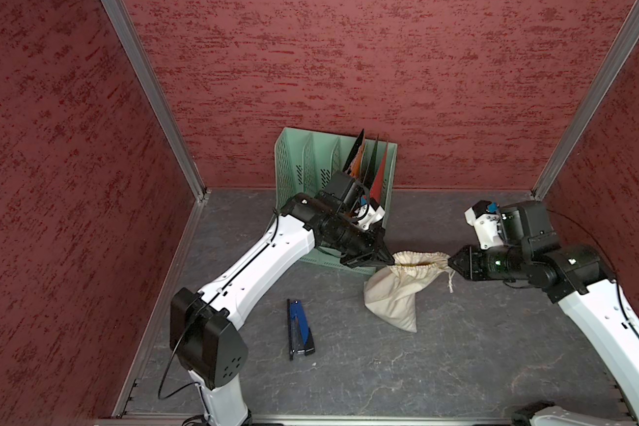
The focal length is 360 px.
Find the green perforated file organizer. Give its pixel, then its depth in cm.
(296, 165), 110.7 cm
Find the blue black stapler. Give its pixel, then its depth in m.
(300, 337), 0.883 m
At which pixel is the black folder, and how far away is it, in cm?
(346, 169), 84.9 cm
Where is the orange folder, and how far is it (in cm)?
(355, 167), 85.0 cm
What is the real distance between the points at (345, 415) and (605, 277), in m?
0.598
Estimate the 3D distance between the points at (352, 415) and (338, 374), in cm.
9.4
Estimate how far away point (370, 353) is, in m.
0.881
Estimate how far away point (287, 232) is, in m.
0.541
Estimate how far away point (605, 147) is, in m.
0.955
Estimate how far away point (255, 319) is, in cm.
93.3
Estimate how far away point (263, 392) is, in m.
0.824
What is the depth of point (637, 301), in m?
0.848
